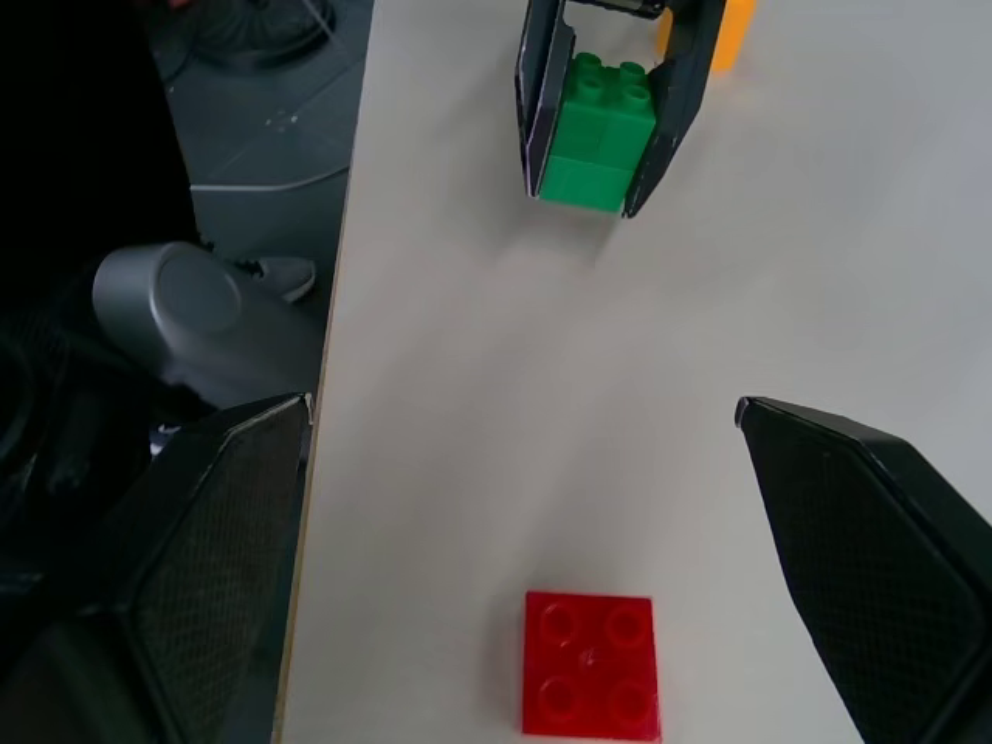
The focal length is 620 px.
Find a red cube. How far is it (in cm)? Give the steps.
Pixel: (591, 670)
Edge pixels: (525, 664), (657, 668)
Size in the image = √((657 − 525)² + (668 − 664)²) = 132 px
Physical size ≈ 3.1 cm
Distance = focal length × physical size / size in the image = 620 × 3.1 / 132 = 14.6 cm
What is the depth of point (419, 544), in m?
0.186
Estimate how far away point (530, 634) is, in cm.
14.6
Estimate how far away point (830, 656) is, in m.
0.075
